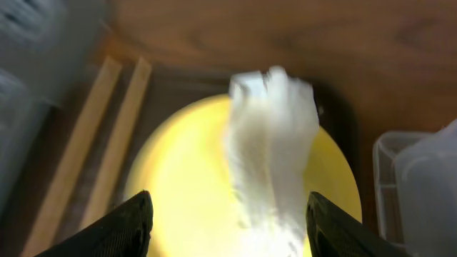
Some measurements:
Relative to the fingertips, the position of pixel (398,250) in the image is lower.
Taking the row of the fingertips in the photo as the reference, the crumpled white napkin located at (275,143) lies above it.
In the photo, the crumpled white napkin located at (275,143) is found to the right of the gripper.
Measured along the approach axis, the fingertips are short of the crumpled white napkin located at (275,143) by 0.09 m.
